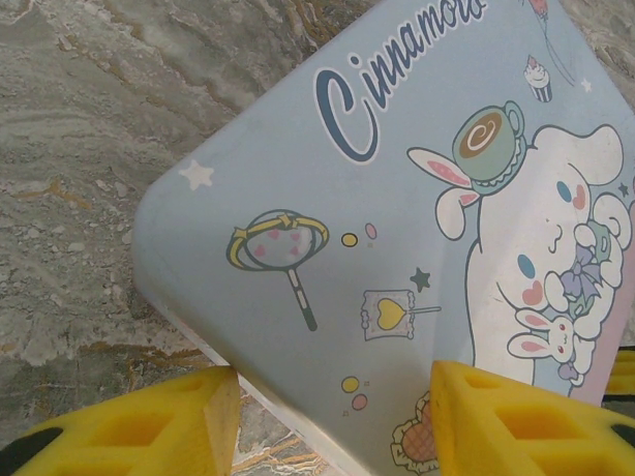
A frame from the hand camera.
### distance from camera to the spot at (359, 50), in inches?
4.0 inches.

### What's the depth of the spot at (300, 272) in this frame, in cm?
8.6 centimetres.

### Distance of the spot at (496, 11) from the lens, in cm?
13.2 centimetres.

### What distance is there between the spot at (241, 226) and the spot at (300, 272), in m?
0.016 metres.

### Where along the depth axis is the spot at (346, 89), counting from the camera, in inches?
3.9 inches.

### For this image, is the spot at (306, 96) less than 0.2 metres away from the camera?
Yes.

